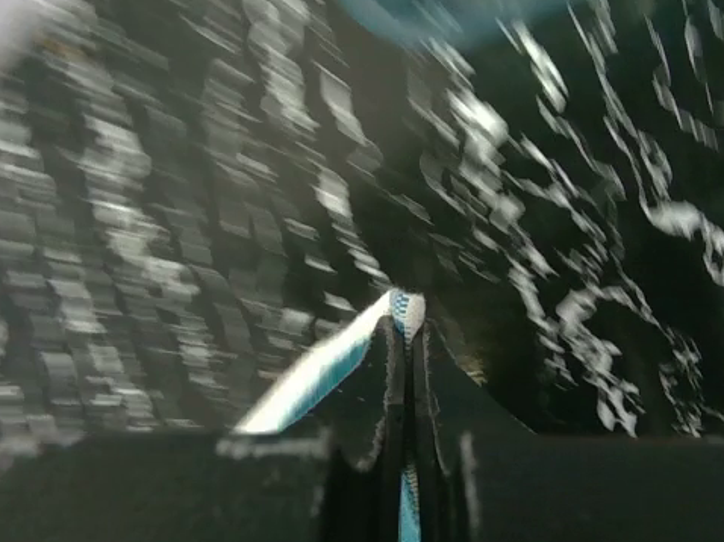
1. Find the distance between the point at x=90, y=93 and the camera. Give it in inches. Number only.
24.1
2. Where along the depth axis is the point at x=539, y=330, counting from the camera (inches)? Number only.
15.0
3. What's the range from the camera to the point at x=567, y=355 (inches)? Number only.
14.7
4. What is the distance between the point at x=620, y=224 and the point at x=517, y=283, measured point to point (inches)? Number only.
3.0
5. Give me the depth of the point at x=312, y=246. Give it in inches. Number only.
18.7
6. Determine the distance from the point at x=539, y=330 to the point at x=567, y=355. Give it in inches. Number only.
0.9
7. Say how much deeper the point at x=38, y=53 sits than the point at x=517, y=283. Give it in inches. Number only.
10.4
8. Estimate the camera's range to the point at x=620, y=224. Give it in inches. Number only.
13.9
